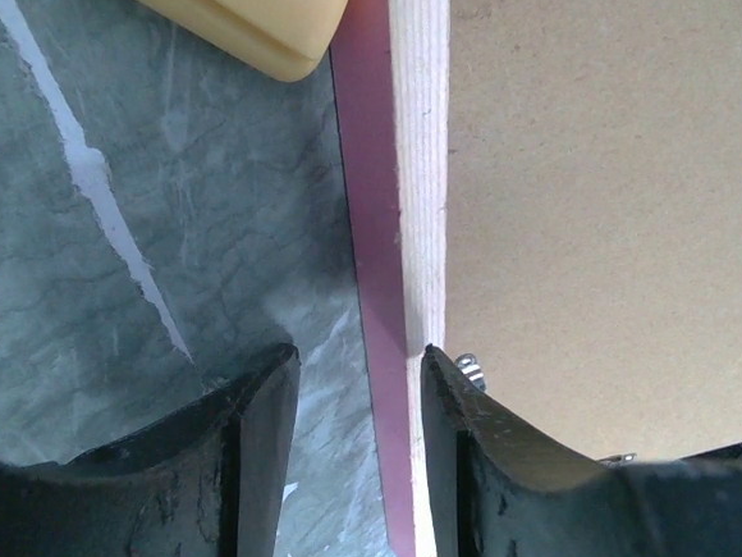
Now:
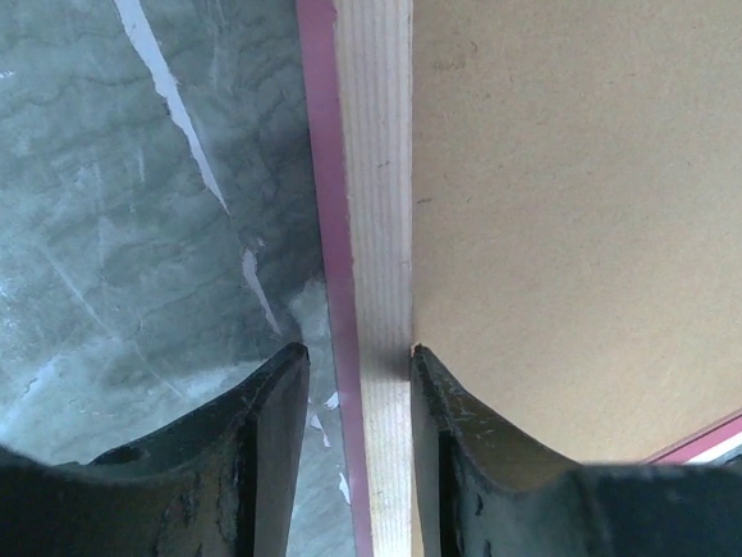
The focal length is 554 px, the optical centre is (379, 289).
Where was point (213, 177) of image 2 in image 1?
[180, 337]
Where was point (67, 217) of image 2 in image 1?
[43, 400]
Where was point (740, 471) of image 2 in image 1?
on the gripper
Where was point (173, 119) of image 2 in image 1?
[146, 297]
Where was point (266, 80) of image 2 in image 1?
[229, 249]
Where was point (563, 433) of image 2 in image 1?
hidden
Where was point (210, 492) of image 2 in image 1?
on the gripper
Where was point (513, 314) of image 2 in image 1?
hidden
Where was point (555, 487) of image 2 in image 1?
on the gripper
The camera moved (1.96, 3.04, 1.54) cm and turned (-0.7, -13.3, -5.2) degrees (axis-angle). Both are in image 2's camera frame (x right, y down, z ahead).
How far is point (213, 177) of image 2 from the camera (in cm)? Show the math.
Match in image 1: (180, 337)
Lens distortion: small
With the camera's turn undone = (180, 337) rotated by (0.7, 13.3, 5.2) degrees = (313, 316)
Shift in y = 316 - 177 = 139 px
Pixels from centre = 316 - 289 = 27 px
Depth = (focal length * move down - pixels from centre * move ahead) / shift = (554 * 3.04 - 27 * 1.54) / 139 = (1684.16 - 41.58) / 139 = 1642.58 / 139 = 11.8 cm
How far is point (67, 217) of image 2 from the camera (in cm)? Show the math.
Match in image 1: (43, 400)
Lens distortion: small
With the camera's turn undone = (43, 400) rotated by (0.7, 13.3, 5.2) degrees = (193, 360)
Shift in y = 360 - 217 = 143 px
Pixels from centre = 360 - 289 = 71 px
Depth = (focal length * move down - pixels from centre * move ahead) / shift = (554 * 3.04 - 71 * 1.54) / 143 = (1684.16 - 109.34) / 143 = 1574.82 / 143 = 11.0 cm
